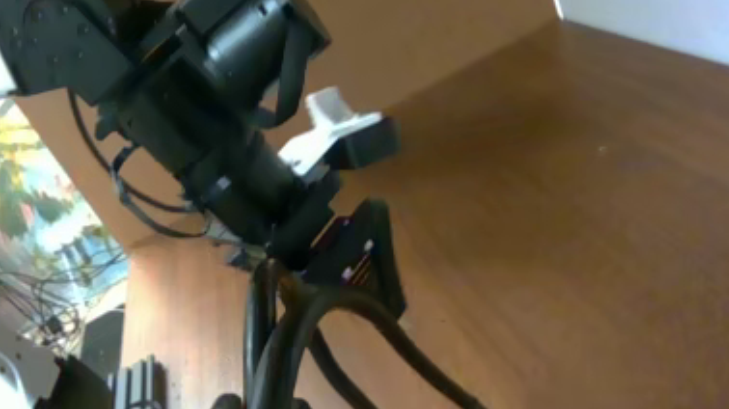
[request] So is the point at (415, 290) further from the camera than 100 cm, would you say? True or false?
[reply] False.
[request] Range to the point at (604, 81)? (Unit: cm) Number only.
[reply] 85.9
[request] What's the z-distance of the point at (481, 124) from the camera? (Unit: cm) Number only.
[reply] 88.9
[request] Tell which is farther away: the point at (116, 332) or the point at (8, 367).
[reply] point at (116, 332)
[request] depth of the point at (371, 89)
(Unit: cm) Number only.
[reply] 102.9
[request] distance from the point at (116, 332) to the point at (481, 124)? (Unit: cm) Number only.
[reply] 196.4
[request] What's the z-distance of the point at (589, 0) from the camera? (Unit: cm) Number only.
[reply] 97.0
